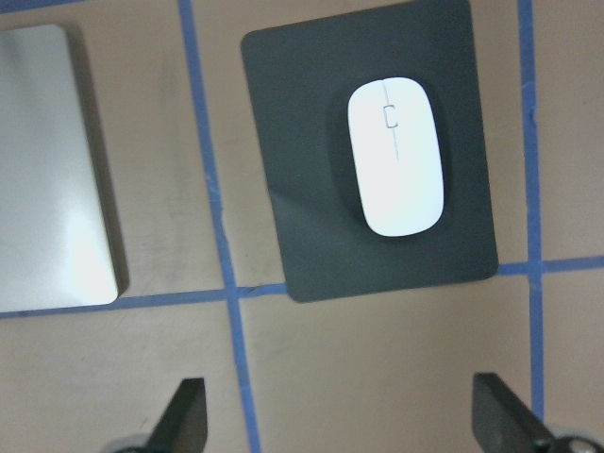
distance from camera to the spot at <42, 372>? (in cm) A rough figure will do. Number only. 37
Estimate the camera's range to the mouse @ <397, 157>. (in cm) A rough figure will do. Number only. 30
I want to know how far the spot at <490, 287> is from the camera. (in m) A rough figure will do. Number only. 0.33
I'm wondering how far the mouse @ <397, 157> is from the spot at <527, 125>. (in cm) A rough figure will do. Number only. 10
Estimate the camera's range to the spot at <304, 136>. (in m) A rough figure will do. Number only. 0.32
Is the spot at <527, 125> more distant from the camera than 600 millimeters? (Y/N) N
